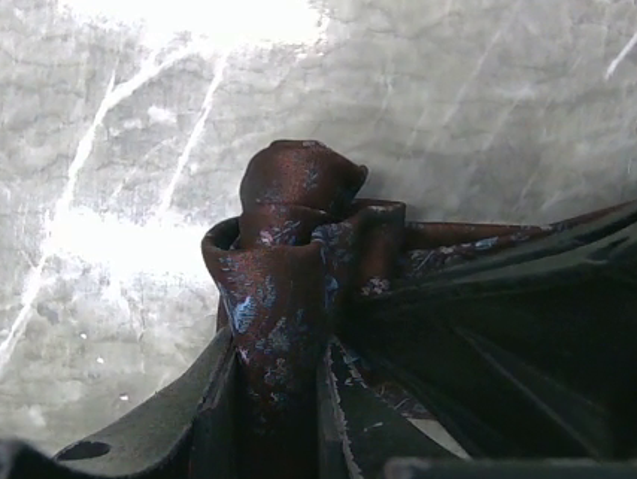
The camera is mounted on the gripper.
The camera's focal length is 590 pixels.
Q: What is the distance between the camera and the point at (525, 414)? (in millimetres) Answer in JSON.
A: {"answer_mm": 136}
Q: What is the distance between the point at (93, 415) and the point at (76, 429), measured point to point? (in millimetres) Answer in JSON.
A: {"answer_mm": 9}
Q: Guess how far the point at (93, 415) is from the lens. (in millimetres) Answer in JSON.
A: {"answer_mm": 206}
Q: How much farther away does the point at (76, 429) sit than the point at (352, 206)? (in millimetres) Answer in JSON.
A: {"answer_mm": 56}
Q: what is distance of the point at (536, 93) to the camera
(in millimetres) Answer in JSON.
A: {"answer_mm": 179}
Q: From where this photo was taken, how far away is the point at (90, 139)? (in millimetres) Answer in JSON.
A: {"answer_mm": 186}
Q: Is the point at (211, 288) at less than 300 mm from the camera? Answer in JSON.
A: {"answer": true}
